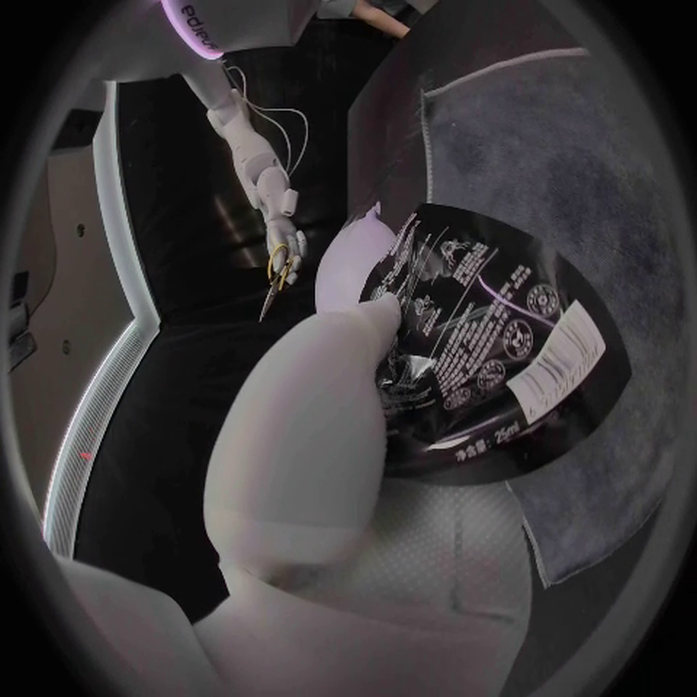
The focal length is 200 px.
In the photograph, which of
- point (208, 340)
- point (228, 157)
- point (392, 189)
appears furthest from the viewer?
point (208, 340)

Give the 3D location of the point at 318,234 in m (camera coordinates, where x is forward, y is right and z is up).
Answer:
(1.239, -0.213, 0.620)

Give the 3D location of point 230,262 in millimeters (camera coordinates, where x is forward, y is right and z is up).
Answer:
(1179, -839, 485)

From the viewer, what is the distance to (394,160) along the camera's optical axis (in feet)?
0.992

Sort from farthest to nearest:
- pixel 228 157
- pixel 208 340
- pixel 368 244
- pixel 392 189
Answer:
1. pixel 208 340
2. pixel 228 157
3. pixel 392 189
4. pixel 368 244

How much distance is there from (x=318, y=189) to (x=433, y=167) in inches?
43.91

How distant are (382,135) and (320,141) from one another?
90.4 cm

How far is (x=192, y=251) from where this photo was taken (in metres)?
1.059

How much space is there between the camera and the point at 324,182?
106.5cm

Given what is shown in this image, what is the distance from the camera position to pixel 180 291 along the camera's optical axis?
116.3cm

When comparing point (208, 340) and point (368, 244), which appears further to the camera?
point (208, 340)

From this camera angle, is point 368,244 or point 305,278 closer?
point 368,244

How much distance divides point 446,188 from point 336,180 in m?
1.138

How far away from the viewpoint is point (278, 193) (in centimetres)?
37.9

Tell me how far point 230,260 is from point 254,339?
20.94 inches

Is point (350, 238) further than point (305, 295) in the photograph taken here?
No

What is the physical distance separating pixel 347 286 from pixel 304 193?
1.118 metres

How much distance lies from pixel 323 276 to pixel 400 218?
0.168 m

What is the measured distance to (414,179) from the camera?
9.99 inches

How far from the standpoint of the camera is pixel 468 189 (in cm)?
16.1

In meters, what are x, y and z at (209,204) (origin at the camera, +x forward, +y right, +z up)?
(0.942, -0.895, 0.739)

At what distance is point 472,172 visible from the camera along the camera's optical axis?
0.150m

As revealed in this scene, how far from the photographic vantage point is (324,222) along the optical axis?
1207mm
